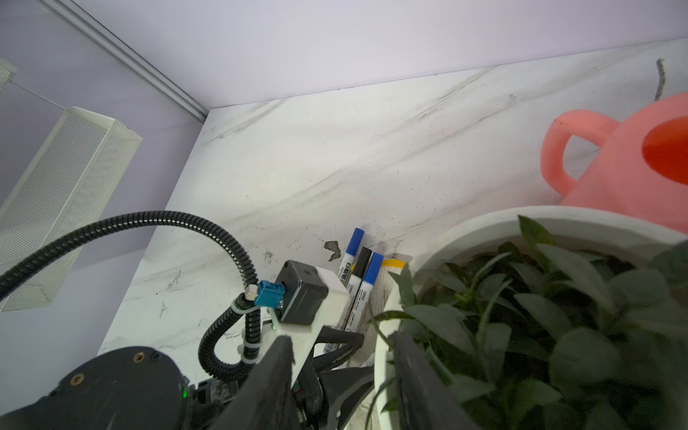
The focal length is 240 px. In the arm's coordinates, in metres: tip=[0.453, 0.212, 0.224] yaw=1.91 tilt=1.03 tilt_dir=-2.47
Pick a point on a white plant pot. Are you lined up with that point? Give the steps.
White plant pot: pixel (560, 220)
Going straight down, the gripper lands at: (383, 344)
Error right in the picture ≈ 0.097 m
Error up in the picture ≈ 0.050 m
Picture right, in the arm's axes = (cos(yaw), sin(yaw)) = (cos(1.91), sin(1.91)) = (-0.333, 0.943)
Picture up, in the arm's axes = (-sin(yaw), cos(yaw)) = (-0.943, -0.333)
Move = error right * picture right + error up * picture up = 0.097 * (-0.333, 0.943) + 0.050 * (-0.943, -0.333) = (-0.079, 0.075) m
New position = tip + move = (0.453, 0.212) + (-0.079, 0.075) = (0.374, 0.287) m
Length of the move = sqrt((-0.079)^2 + 0.075^2) = 0.109 m
Lined up (within 0.02 m)? 0.109 >= 0.02, so no
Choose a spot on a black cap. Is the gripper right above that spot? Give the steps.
Black cap: pixel (361, 263)
Going straight down, the gripper lands at: (383, 344)
Error right in the picture ≈ -0.059 m
Error up in the picture ≈ 0.079 m
Picture right, in the arm's axes = (cos(yaw), sin(yaw)) = (cos(1.91), sin(1.91)) = (-0.333, 0.943)
Picture up, in the arm's axes = (-sin(yaw), cos(yaw)) = (-0.943, -0.333)
Move = error right * picture right + error up * picture up = -0.059 * (-0.333, 0.943) + 0.079 * (-0.943, -0.333) = (-0.055, -0.082) m
New position = tip + move = (0.453, 0.212) + (-0.055, -0.082) = (0.398, 0.130) m
Length of the move = sqrt((-0.055)^2 + (-0.082)^2) = 0.099 m
Lined up (within 0.02 m)? 0.099 >= 0.02, so no
